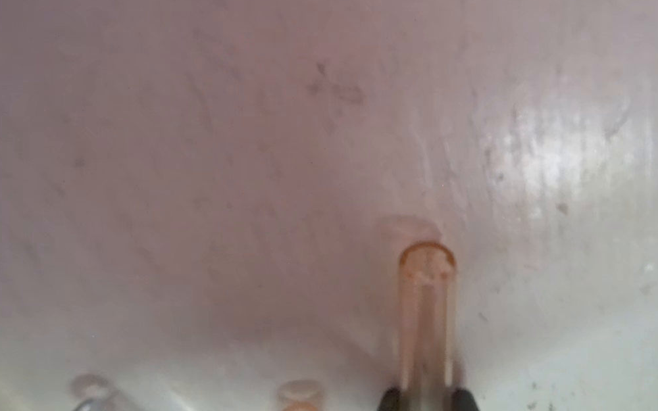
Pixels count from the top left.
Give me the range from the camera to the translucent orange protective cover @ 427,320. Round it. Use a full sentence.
Looking through the camera, the translucent orange protective cover @ 427,320 is about 9cm away.
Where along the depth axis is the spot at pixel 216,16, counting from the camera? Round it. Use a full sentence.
The image puts the spot at pixel 216,16 at a depth of 6cm.
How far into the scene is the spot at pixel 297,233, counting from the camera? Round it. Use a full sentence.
The spot at pixel 297,233 has a depth from the camera of 8cm.
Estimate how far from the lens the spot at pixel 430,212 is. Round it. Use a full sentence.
The camera sees the spot at pixel 430,212 at a depth of 7cm.
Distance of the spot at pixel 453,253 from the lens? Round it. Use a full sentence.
In camera coordinates, the spot at pixel 453,253 has a depth of 8cm.
